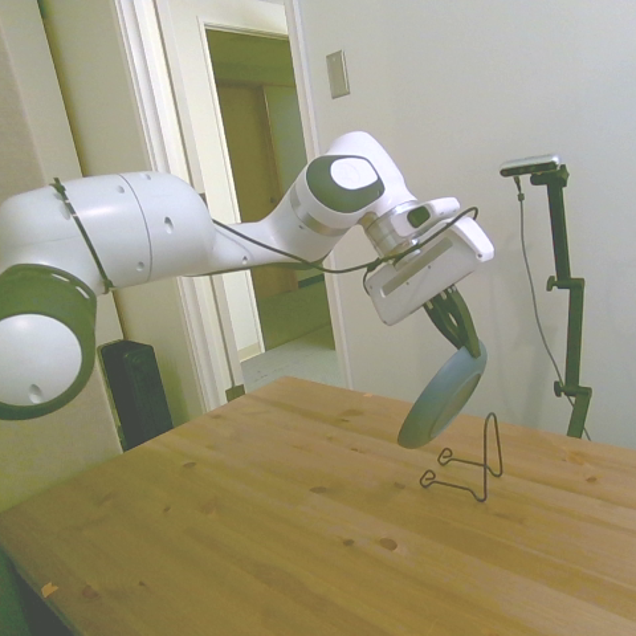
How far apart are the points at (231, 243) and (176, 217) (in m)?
0.154
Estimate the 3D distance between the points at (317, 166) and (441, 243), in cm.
18.4
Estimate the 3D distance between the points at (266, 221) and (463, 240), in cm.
26.5
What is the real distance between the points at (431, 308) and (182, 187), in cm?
35.4
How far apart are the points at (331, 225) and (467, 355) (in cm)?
24.7
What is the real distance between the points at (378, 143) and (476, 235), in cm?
19.4
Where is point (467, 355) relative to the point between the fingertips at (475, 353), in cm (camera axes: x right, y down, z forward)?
-1.2, 0.3, -0.4
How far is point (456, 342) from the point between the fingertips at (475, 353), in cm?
2.9
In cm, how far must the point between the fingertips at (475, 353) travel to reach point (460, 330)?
3.8
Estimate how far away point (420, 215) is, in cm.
65.6
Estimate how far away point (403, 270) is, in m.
0.717
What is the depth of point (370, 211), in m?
0.683
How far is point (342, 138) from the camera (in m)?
0.696
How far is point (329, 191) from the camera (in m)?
0.620
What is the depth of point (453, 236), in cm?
64.9
